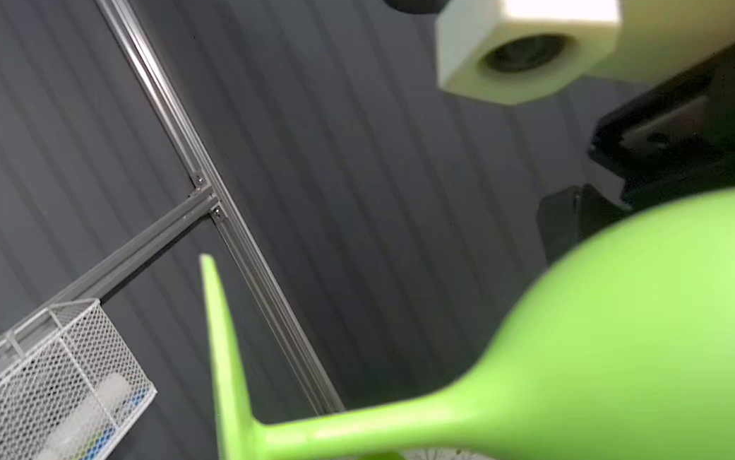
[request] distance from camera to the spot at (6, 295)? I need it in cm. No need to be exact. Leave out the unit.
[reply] 43
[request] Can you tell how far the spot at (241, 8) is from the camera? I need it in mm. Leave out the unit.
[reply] 676
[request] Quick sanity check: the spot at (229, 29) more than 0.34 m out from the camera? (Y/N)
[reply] Y
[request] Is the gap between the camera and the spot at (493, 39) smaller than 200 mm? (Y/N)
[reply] Y
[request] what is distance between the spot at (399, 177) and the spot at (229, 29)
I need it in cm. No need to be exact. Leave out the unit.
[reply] 33
